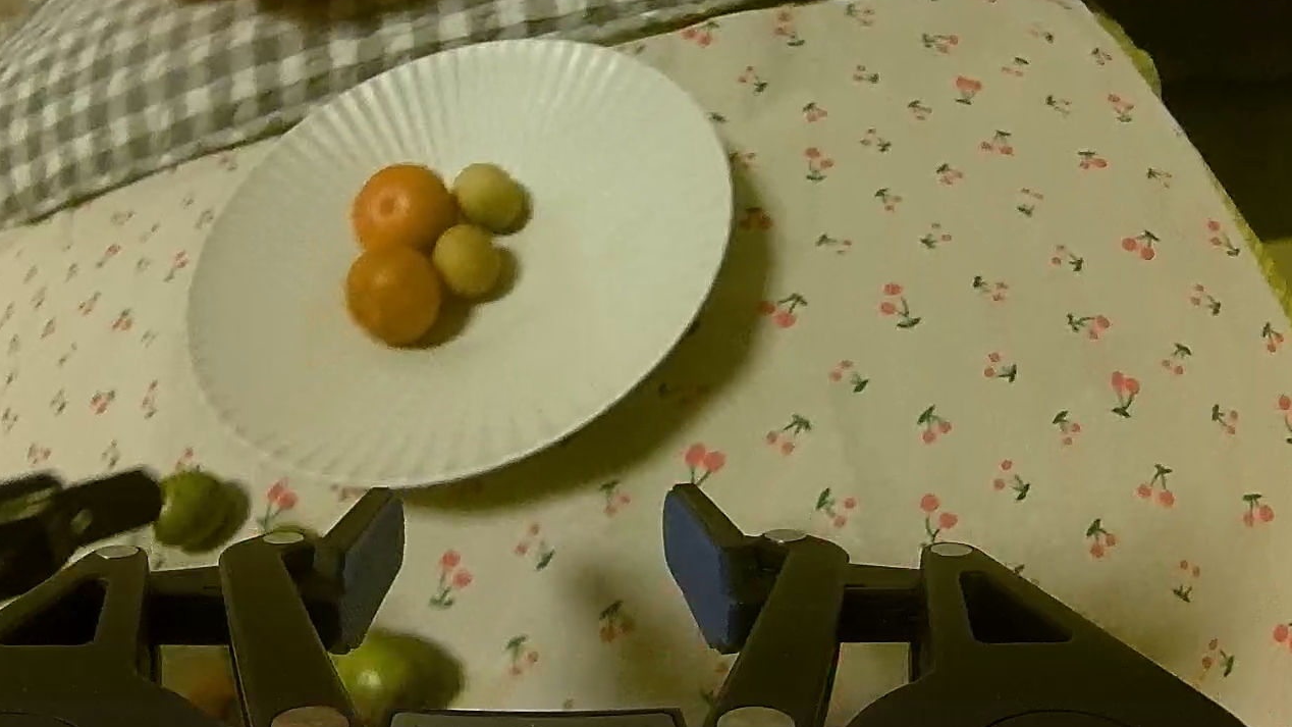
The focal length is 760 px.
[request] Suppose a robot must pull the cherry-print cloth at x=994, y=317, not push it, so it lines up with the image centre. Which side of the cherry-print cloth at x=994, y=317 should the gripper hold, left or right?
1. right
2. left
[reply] 2
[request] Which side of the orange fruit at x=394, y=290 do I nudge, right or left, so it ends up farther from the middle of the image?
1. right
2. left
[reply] 1
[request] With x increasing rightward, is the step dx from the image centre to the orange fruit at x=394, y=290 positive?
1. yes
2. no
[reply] 2
